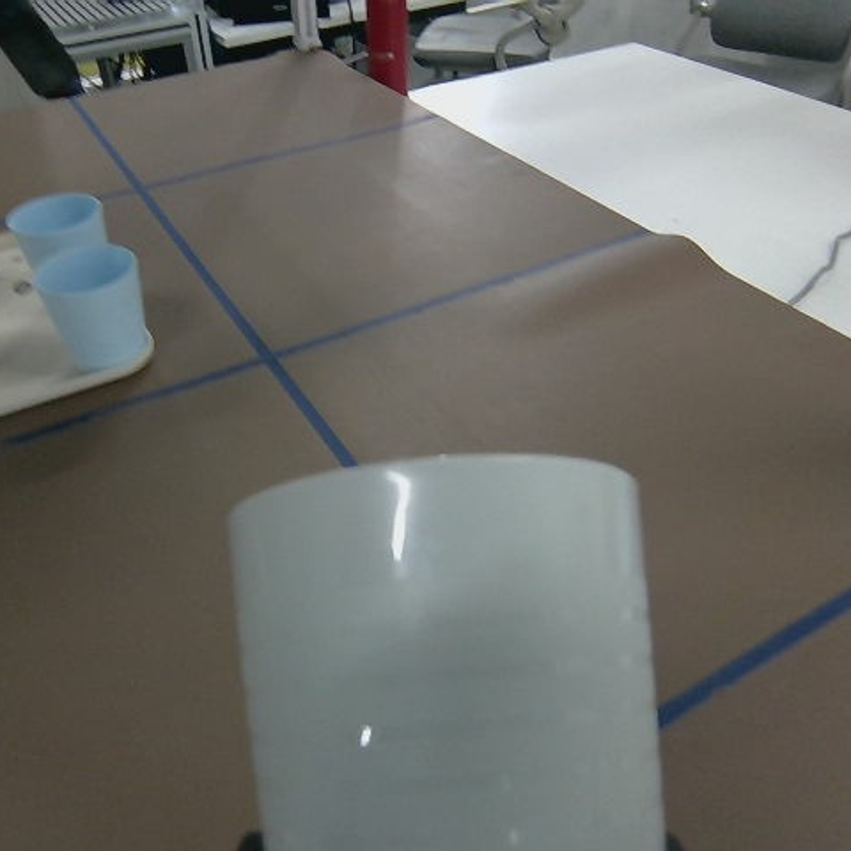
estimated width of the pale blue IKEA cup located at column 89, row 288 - 2.6 inches.
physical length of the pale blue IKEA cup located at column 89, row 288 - 3.8 inches.
